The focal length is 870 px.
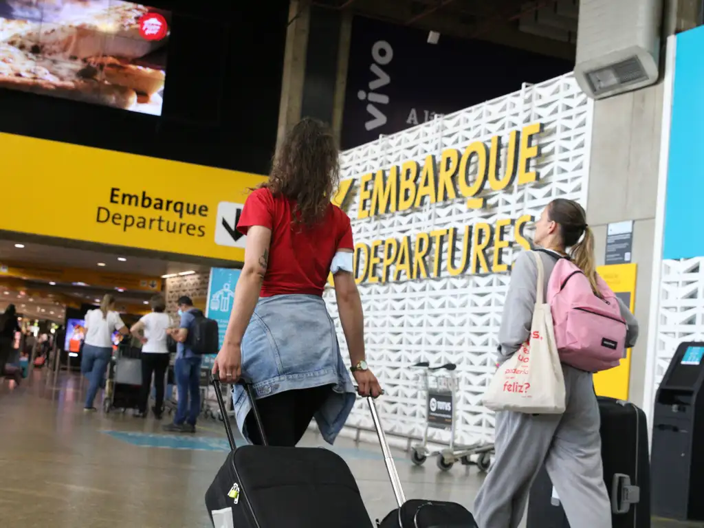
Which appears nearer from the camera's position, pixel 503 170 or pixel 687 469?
pixel 687 469

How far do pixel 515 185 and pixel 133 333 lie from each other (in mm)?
5070

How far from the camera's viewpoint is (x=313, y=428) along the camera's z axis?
12.6m

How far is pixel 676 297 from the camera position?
7.17 m

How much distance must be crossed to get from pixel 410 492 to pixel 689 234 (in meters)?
3.18

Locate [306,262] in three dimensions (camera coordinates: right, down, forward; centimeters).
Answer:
(-15, -1, 275)

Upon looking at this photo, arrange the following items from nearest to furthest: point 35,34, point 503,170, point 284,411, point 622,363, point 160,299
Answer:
1. point 284,411
2. point 622,363
3. point 503,170
4. point 160,299
5. point 35,34

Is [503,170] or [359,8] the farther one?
[359,8]

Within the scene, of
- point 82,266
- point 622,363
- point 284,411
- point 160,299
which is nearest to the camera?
point 284,411

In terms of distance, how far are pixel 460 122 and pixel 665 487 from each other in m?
5.57

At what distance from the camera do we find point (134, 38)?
1473cm

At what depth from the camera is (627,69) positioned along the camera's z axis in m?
7.87

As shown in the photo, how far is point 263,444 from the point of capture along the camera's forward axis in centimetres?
260

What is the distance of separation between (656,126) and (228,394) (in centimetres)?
816

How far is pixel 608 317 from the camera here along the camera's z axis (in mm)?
3291

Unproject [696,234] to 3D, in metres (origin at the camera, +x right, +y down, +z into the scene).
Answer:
(2.82, -0.24, 7.07)

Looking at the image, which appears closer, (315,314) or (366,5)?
(315,314)

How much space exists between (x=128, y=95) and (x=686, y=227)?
10367 mm

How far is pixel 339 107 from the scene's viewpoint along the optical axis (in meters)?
15.3

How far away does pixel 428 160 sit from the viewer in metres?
10.9

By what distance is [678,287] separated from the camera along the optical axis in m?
7.20

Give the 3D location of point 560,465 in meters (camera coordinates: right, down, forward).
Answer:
(0.80, 0.77, 3.32)

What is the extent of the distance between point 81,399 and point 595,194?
9899 millimetres
